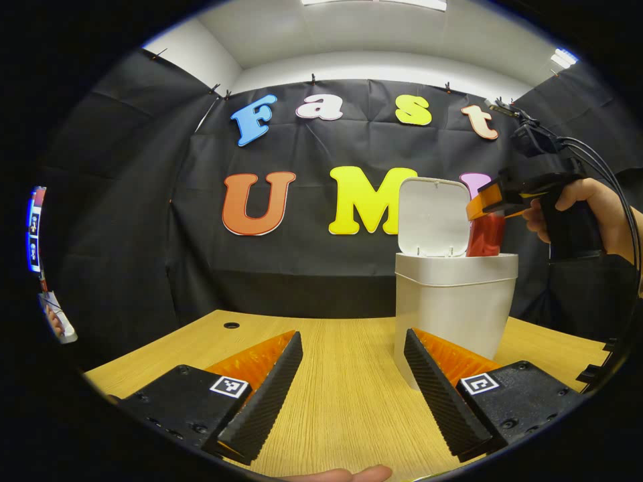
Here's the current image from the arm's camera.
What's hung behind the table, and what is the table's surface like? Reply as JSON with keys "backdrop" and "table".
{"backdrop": "black sheet with colourful letters", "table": "light wood-look top"}
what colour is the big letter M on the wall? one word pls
Yellow
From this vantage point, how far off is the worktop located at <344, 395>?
roughly 26.7cm
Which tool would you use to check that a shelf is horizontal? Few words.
A spirit level
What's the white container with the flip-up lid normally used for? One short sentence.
It's normally used for holding rubbish.
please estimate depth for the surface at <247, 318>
roughly 63.1cm
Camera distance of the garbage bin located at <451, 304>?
roughly 22.8cm
